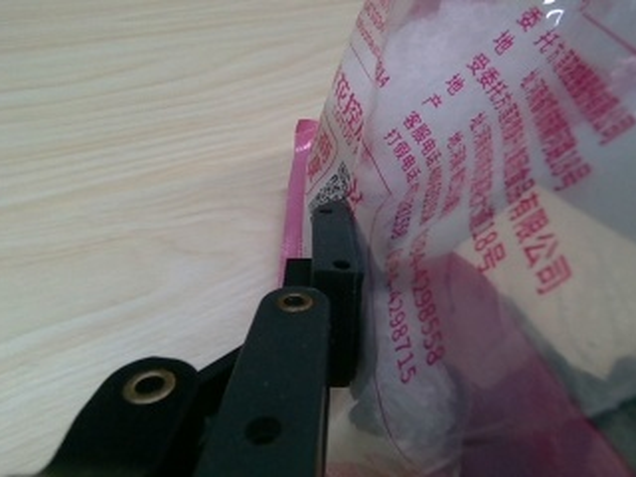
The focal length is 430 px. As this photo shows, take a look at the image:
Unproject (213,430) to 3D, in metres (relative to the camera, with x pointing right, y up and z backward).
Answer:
(-0.012, -0.022, -0.050)

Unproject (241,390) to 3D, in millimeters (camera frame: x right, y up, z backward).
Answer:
(-10, -19, -55)

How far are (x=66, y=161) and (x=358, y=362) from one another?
171mm

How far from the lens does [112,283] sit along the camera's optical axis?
16.1 cm

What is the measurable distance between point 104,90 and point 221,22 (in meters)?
0.095

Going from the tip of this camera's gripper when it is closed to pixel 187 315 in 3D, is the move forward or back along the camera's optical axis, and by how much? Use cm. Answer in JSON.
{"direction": "forward", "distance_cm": 4.6}

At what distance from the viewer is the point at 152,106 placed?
22.2 cm

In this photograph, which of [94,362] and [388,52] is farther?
[94,362]

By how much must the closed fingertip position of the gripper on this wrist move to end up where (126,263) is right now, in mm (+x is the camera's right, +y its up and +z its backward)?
(-87, -7, -56)

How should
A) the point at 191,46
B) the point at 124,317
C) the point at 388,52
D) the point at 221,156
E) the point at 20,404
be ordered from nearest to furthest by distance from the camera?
1. the point at 388,52
2. the point at 20,404
3. the point at 124,317
4. the point at 221,156
5. the point at 191,46

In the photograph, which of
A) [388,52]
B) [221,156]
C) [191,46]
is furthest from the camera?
[191,46]

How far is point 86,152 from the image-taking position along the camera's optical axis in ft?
0.650

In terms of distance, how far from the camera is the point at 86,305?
0.155 m

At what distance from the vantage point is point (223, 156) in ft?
0.679

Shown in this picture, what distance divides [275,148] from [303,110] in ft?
0.115

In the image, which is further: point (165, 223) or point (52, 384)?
point (165, 223)

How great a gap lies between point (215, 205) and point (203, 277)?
3.6 cm

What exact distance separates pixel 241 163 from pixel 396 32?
0.117 metres

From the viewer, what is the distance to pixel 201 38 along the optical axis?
0.265 meters

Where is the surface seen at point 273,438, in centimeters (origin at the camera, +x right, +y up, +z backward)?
(-0.5, -2.4, -5.1)

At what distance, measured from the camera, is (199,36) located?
0.265 metres

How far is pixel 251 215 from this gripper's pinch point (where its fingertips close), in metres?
0.089

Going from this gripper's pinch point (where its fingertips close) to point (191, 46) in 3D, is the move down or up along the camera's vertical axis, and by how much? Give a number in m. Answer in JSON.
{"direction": "up", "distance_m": 0.116}

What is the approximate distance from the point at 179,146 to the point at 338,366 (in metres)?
0.157

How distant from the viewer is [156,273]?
0.545 ft

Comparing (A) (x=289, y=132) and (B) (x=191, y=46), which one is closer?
(A) (x=289, y=132)

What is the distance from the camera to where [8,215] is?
17.3 cm
